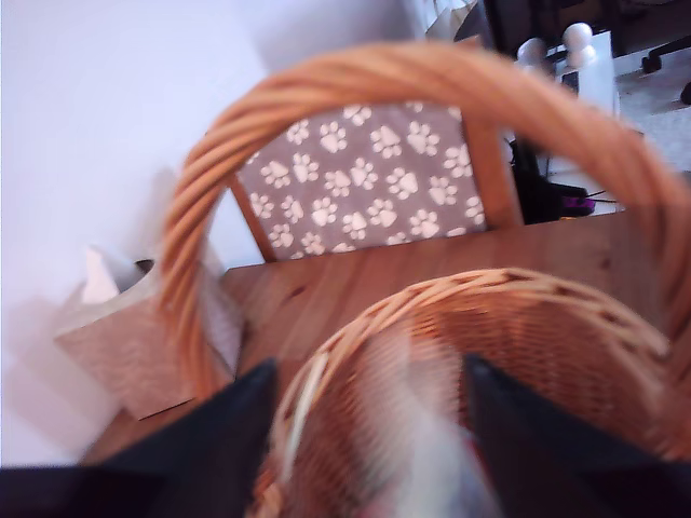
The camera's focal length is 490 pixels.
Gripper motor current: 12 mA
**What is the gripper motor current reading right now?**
The gripper motor current is 12 mA.

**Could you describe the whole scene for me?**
A wicker basket with a big curved handle stands on a wooden table, with blurry dark gripper fingers reaching in from the bottom of the view. To the left is a box with white tissue poking out of the top, next to a pale wall. Behind the table is a wood-framed panel of fabric with a paw print pattern, and some white and dark items are in the background on the right.

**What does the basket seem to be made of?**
Woven wicker

**What distance separates the tissue box @ (131, 336) from the camera?**
42.5 cm

**What is the direct line distance between the tissue box @ (131, 336) and the spot at pixel (311, 335)?**
15.8 cm

**How far is the spot at pixel (147, 360) from me, looking through this camera?**
44.0 cm

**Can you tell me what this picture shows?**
It shows a wicker basket with a tall arched handle on a wooden table, seen from just above with dark gripper fingers at the bottom edge.

